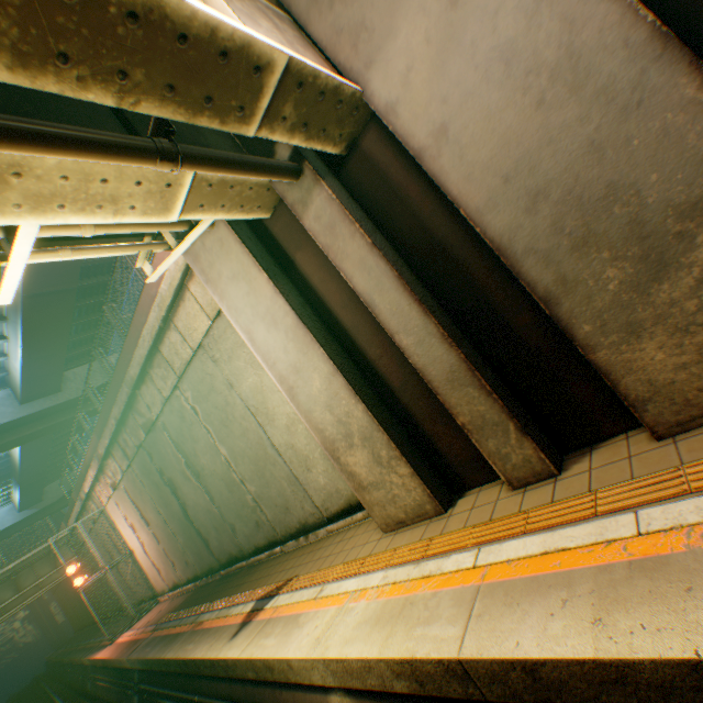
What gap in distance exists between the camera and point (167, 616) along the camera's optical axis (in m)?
10.8

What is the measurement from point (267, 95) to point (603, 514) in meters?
4.13

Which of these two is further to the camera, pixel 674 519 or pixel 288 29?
pixel 288 29

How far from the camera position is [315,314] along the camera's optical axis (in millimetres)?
5059

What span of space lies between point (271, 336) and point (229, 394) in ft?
10.7

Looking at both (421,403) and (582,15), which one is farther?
(421,403)

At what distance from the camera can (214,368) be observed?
783 cm

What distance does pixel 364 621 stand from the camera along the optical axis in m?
3.59

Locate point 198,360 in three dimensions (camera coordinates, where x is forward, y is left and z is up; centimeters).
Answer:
(809, 353, -21)

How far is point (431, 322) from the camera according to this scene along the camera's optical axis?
377 cm

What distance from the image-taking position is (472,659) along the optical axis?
2373mm

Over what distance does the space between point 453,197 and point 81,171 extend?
3137 mm

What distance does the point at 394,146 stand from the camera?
377cm

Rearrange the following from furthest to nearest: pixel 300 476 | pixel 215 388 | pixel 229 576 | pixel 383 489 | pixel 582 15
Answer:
pixel 229 576 > pixel 215 388 > pixel 300 476 > pixel 383 489 > pixel 582 15

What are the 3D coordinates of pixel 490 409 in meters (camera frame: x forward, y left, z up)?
(3.70, -1.46, -0.61)

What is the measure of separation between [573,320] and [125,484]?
1604 cm

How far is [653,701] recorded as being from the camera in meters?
1.76

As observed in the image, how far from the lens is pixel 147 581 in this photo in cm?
1630

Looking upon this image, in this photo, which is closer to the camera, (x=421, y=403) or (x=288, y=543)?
(x=421, y=403)

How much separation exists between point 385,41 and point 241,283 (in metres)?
3.36

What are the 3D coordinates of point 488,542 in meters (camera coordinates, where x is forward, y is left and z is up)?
(3.34, -1.30, -1.81)

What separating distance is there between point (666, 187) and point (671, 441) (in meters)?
1.97

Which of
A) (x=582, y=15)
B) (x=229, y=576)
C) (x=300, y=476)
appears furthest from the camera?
(x=229, y=576)
